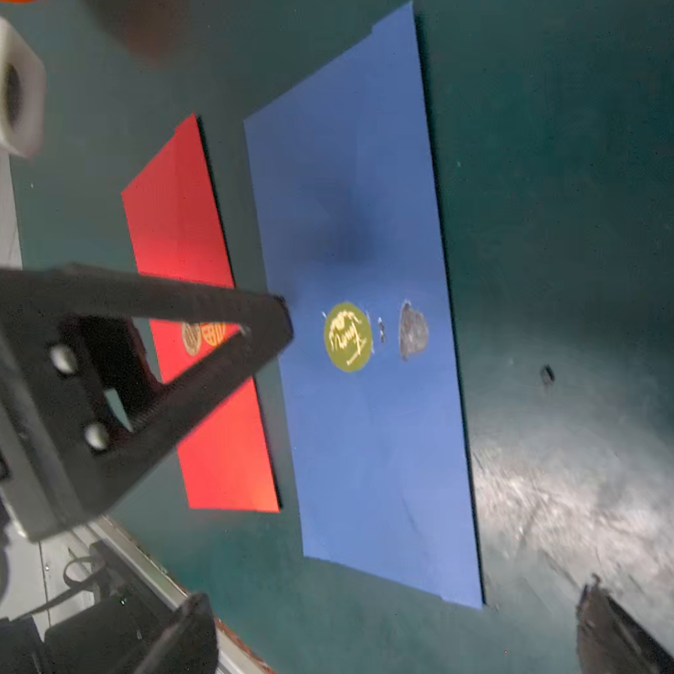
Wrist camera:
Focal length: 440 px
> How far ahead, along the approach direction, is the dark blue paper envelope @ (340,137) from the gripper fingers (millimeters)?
152 mm
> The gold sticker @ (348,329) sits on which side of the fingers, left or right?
Left
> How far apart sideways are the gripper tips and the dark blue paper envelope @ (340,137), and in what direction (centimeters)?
Left 2.3 cm
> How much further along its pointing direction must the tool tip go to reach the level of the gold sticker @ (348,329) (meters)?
0.128 m
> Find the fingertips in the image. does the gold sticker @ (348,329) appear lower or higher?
Higher
